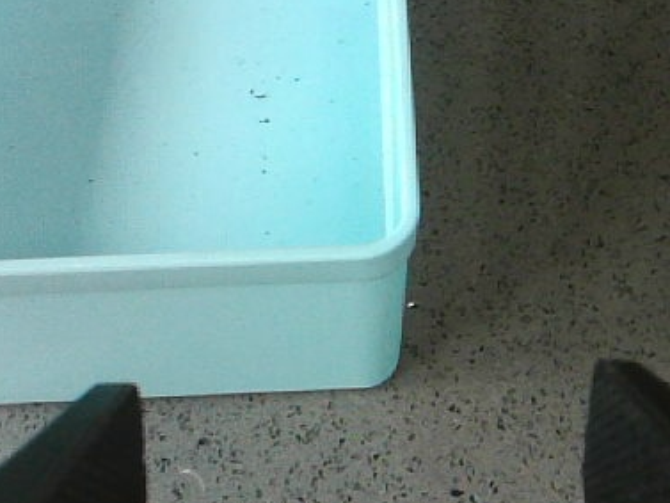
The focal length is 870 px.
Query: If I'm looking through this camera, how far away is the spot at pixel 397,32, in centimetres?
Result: 22
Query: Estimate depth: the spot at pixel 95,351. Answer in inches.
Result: 11
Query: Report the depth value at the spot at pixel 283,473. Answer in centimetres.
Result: 29
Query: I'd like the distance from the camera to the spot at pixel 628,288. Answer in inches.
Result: 12
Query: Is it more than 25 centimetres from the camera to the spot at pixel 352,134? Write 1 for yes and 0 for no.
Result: 1
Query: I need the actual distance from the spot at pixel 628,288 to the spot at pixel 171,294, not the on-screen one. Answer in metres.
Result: 0.17
